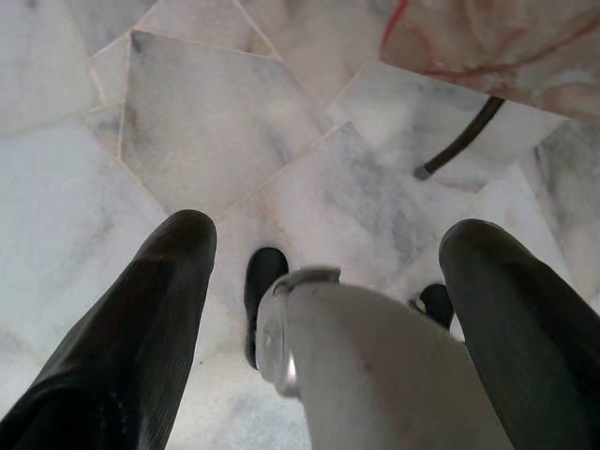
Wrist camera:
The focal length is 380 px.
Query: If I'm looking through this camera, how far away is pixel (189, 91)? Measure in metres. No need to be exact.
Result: Around 0.62 metres
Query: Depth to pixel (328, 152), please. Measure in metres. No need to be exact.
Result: Around 0.65 metres
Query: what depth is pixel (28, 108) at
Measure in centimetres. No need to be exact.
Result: Around 58 centimetres
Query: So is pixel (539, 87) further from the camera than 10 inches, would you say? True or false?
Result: True
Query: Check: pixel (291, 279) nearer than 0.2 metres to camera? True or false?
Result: False
